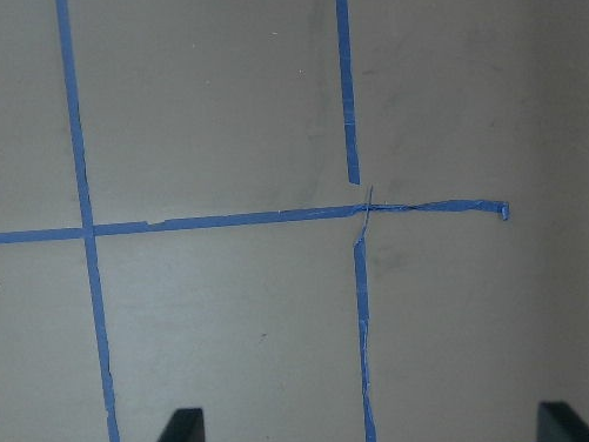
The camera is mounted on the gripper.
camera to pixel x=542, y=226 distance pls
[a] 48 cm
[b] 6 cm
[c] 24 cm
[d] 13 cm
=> [a] 48 cm
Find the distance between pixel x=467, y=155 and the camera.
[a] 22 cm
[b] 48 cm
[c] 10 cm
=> [b] 48 cm
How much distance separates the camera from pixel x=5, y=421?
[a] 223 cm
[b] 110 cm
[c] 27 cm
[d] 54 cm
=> [d] 54 cm
